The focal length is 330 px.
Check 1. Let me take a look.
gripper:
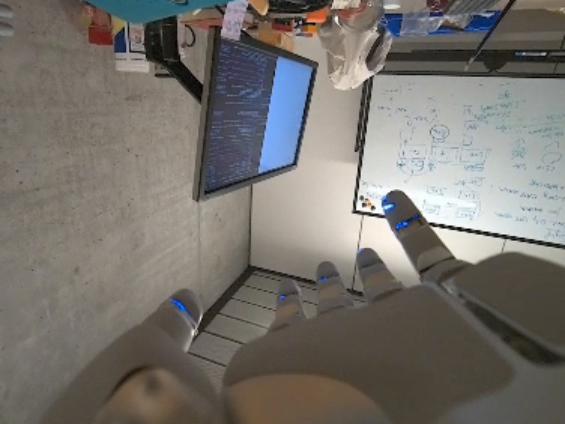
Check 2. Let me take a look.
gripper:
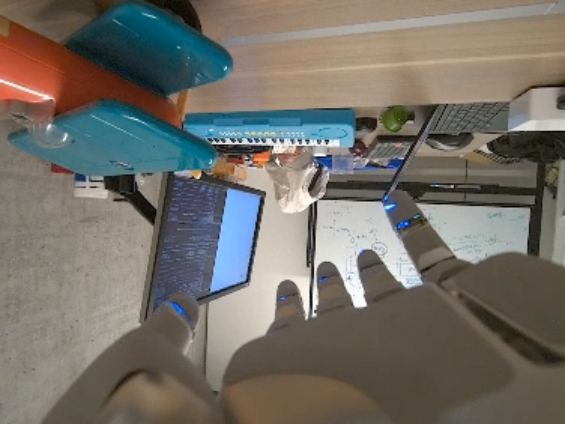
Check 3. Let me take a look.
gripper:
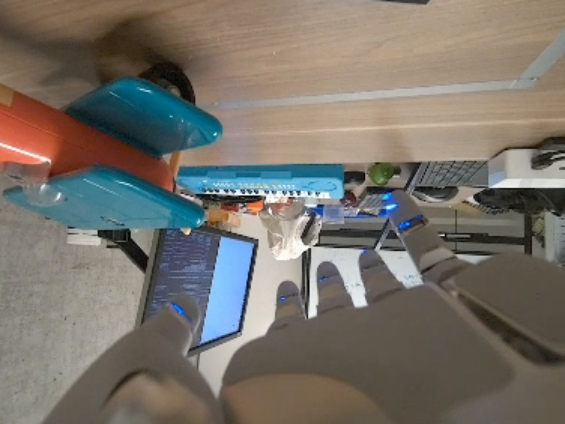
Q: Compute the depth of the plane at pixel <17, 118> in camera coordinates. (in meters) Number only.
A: 0.25
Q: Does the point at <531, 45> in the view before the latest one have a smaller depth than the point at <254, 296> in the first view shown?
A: Yes.
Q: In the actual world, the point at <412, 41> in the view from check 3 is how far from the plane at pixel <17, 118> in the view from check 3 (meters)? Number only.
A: 0.32
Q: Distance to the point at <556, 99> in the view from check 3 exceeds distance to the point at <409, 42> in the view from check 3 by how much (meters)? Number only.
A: 0.09
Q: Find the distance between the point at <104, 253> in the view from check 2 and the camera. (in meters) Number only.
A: 1.46
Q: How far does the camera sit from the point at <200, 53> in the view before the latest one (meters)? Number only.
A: 0.26
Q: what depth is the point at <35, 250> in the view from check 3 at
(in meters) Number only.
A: 1.14
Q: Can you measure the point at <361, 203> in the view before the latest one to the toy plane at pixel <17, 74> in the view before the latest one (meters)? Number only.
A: 1.95
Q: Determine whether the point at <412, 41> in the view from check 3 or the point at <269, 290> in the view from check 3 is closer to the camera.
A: point at <412, 41> in the view from check 3
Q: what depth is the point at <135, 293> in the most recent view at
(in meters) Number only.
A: 1.72
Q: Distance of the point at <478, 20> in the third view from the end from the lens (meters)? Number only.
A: 1.49
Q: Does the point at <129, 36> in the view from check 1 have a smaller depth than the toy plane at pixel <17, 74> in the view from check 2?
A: No.
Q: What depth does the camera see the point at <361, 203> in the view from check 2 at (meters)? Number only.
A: 2.07
